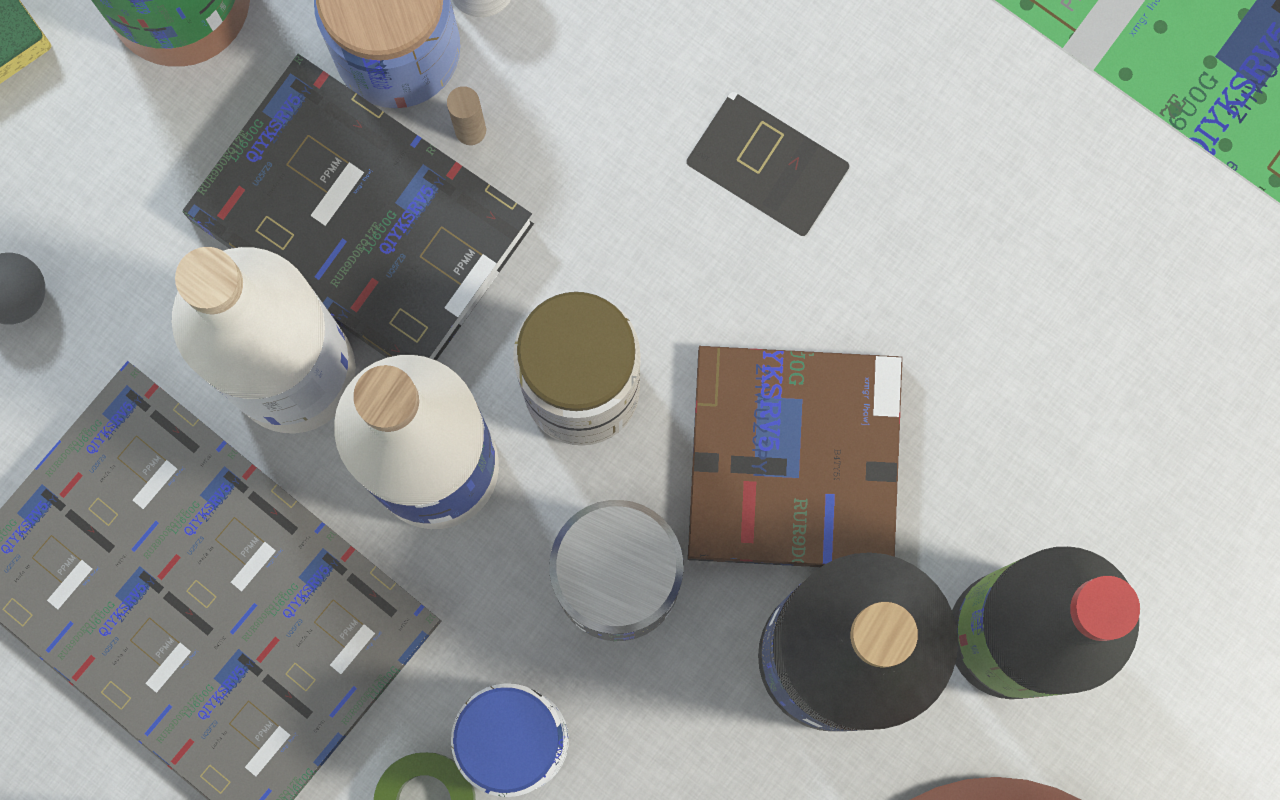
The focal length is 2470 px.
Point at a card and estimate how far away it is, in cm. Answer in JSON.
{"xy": [767, 164], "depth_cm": 149.9}
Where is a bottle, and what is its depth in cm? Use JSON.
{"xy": [417, 441], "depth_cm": 124.0}
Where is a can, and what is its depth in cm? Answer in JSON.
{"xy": [616, 569], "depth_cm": 135.6}
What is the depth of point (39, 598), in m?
1.445
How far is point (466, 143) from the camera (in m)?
1.497
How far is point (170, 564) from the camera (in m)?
1.448
